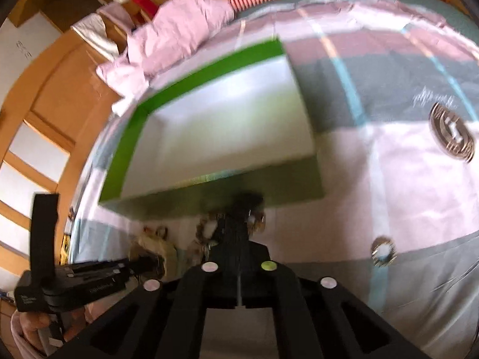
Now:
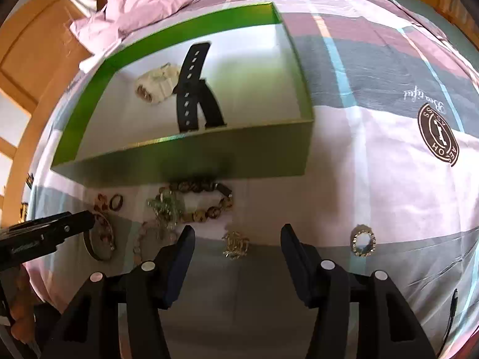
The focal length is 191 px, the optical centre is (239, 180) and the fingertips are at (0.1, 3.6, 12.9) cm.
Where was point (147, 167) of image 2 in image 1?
[187, 202]
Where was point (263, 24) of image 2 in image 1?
[274, 58]
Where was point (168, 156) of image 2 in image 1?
[205, 193]
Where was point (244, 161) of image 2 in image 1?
[270, 192]
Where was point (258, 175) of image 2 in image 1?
[285, 201]
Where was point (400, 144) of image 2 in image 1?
[413, 152]
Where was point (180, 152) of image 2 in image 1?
[215, 189]
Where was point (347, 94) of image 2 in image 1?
[358, 112]
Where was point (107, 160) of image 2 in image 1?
[151, 198]
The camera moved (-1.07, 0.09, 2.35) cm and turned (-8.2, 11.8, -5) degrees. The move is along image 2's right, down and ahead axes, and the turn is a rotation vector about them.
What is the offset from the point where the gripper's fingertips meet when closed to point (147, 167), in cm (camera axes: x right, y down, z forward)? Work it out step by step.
Match in image 1: (187, 202)
Lens distortion: small
Corrected for the turn = (187, 202) rotated by (8.2, -11.8, 5) degrees = (141, 168)
Shift in x = 141 - 147 = -6 px, too small to triangulate
Depth ≈ 14.1 cm
Right of the camera ≈ -7.4 cm
Down from the camera ≈ -1.0 cm
Offset = (right, down, depth) - fingertips = (-7.4, -1.0, 14.1) - (0.1, 3.6, 12.9) = (-7.5, -4.6, 1.2) cm
Would closing now pinch that exact spot? no
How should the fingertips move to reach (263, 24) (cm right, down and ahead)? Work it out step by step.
Match in image 1: (274, 58)
Lens distortion: too large to triangulate
Depth ≈ 18.9 cm
Right of the camera ≈ 3.3 cm
Down from the camera ≈ -20.7 cm
Offset = (right, down, depth) - fingertips = (3.3, -20.7, 18.9) - (0.1, 3.6, 12.9) = (3.2, -24.3, 6.0) cm
Would closing now pinch that exact spot? no
